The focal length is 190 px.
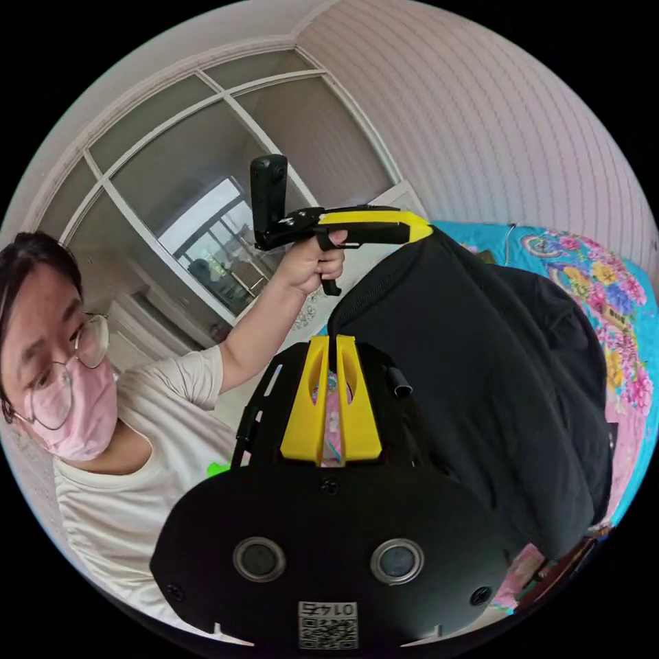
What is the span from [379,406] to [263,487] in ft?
0.169

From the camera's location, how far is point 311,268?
239 mm

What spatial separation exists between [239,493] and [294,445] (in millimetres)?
25

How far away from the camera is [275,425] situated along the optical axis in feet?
0.218

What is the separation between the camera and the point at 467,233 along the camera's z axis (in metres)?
1.005

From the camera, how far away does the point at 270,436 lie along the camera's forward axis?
2.48 inches

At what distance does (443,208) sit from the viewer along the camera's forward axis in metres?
1.169

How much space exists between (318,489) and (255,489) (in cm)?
1.8

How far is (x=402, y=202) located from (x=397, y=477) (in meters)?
1.661

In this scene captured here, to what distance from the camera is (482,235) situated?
910mm

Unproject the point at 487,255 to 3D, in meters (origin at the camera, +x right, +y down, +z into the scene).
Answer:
(0.846, -0.424, 0.755)

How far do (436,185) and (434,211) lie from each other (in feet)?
0.791

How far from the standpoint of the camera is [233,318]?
0.987 meters

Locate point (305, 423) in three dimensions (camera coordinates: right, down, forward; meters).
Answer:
(-0.008, 0.033, 0.068)

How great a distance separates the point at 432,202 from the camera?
3.923 ft

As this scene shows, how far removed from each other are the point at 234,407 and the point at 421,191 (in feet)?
7.378

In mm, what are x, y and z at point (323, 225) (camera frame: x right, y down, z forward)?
(-4, -116, 184)

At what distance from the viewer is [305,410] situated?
0.238 ft
